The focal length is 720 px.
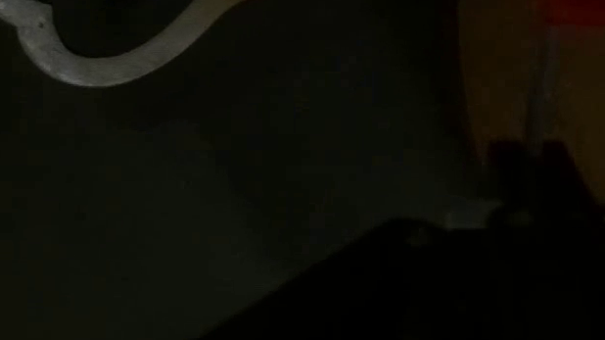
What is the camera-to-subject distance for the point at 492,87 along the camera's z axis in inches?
14.37

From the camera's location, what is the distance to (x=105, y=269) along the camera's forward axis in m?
0.830

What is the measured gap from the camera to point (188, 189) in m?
0.826

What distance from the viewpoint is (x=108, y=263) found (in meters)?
0.830

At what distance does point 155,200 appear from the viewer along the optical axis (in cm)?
82.3

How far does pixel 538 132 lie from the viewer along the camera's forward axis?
0.165 m

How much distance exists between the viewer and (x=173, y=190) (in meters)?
0.824

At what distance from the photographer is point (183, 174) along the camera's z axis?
822 mm

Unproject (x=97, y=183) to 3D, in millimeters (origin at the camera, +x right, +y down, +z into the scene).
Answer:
(-218, 13, 811)

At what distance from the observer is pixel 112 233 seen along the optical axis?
2.701ft
